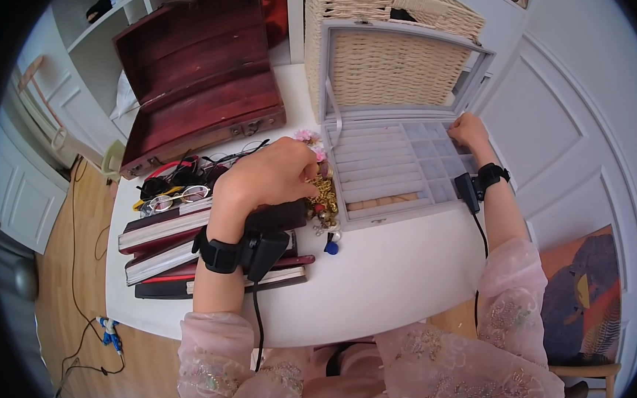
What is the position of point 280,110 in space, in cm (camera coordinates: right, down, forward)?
(-6.8, -15.4, 37.1)

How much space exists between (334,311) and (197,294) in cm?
19.0

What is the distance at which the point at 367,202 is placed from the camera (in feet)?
1.21

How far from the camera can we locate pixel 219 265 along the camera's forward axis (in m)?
0.20

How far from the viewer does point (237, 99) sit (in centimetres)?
46.5

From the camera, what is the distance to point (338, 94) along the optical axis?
0.37m

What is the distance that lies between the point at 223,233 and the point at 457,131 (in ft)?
1.35

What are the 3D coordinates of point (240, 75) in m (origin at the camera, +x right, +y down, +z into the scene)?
(-0.200, -0.311, 0.489)

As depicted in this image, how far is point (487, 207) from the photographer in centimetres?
28.3

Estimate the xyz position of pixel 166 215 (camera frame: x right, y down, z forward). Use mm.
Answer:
(-246, 26, 307)

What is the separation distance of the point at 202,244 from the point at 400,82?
401mm

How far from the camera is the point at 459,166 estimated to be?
1.271ft

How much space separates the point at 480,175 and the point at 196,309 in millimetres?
458

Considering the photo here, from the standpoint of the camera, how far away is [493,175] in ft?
0.89

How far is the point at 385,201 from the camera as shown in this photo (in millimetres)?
372

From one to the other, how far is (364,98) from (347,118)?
0.05m

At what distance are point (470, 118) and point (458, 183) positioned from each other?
0.13 metres

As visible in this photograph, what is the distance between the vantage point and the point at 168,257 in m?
0.27
